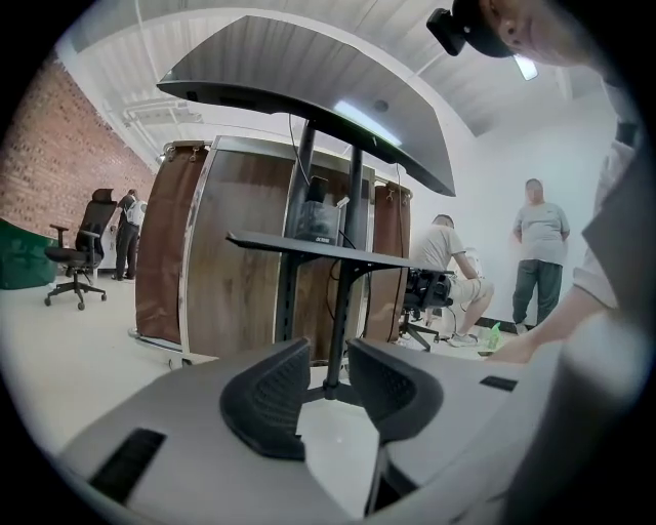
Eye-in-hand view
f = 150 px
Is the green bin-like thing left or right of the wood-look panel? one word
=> Left
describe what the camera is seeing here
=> A fisheye view past black gripper fingers of a large screen on a stand in a white-ceilinged workspace, with several people around.
Estimate depth: point [210, 230].
=> 19.5 inches
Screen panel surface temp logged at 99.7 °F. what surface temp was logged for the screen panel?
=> 99.7 °F
Give the depth of point [438, 291] relative to the camera.
=> 41.5 inches
How far is point [308, 209] from me, looking through this camera?
=> 11.2 inches
Which lies at a shorter distance from the camera: point [437, 205] or the stand at [342, 309]?
=> the stand at [342, 309]
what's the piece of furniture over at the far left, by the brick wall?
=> black office chair
